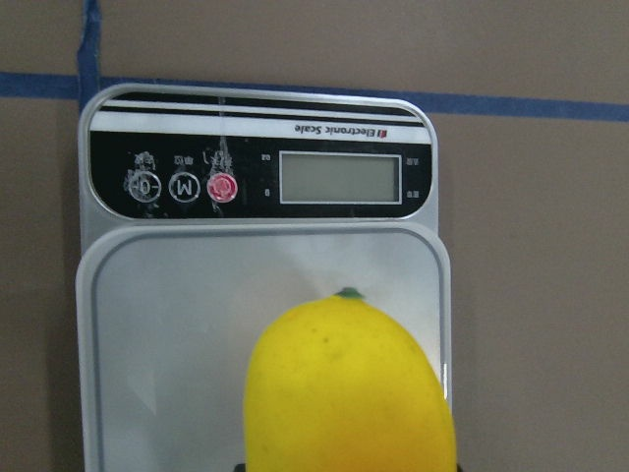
Of pixel (531, 109) and pixel (133, 283), which is a longer way from the camera?
pixel (531, 109)

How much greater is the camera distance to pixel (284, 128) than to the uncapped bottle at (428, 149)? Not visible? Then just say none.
none

Tell me the distance between the camera and the mango at (349, 388). Not visible? Then just say none.
around 13.4 cm

What's the depth to pixel (219, 25)?
around 21.4 cm

